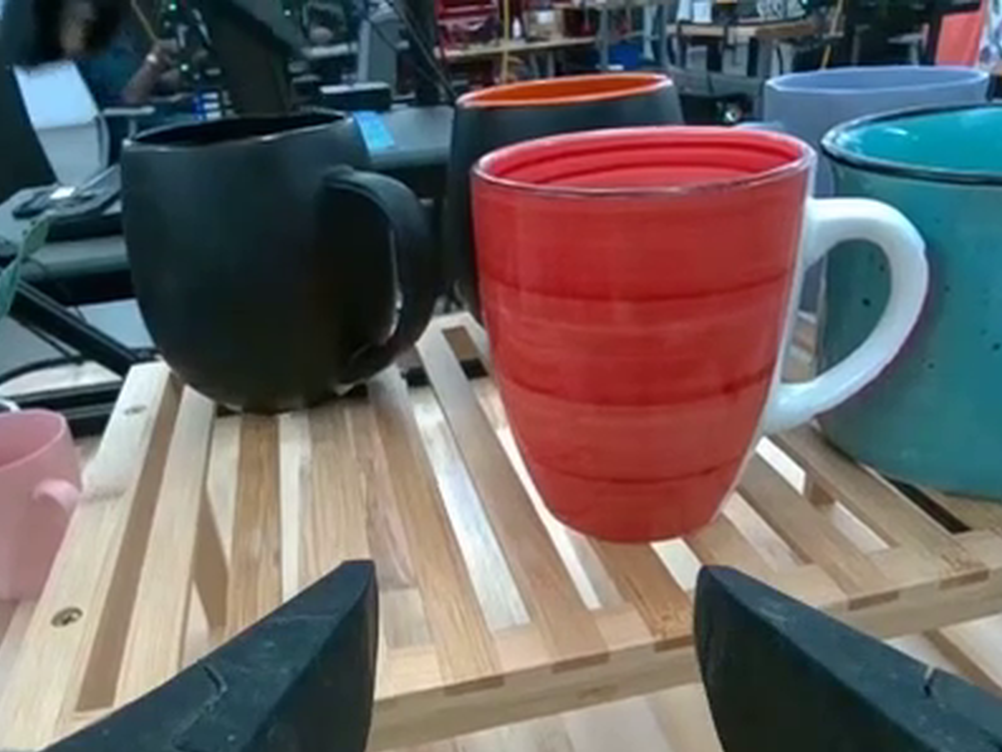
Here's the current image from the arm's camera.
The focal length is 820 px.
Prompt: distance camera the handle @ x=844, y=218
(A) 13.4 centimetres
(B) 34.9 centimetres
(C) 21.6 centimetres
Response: (C)

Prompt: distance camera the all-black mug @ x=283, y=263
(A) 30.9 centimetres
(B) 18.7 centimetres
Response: (A)

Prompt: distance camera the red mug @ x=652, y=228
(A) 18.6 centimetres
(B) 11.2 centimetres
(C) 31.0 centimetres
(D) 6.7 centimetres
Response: (A)

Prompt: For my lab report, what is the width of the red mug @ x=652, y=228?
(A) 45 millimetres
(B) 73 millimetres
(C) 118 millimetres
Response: (C)

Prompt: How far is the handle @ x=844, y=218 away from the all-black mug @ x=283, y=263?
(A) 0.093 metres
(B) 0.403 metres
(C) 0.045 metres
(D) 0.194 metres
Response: (D)

